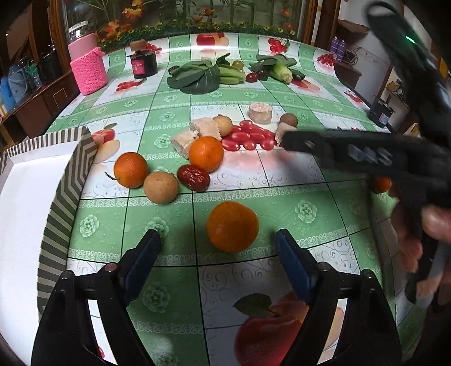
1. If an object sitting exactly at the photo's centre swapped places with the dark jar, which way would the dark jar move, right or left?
Right.
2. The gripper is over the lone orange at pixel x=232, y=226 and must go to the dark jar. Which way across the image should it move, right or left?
Left.
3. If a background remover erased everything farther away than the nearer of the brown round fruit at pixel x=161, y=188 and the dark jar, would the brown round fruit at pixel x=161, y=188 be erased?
No.
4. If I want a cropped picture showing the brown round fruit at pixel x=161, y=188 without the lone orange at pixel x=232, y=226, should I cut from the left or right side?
Right.
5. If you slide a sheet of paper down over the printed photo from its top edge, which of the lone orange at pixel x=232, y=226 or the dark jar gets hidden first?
The dark jar.
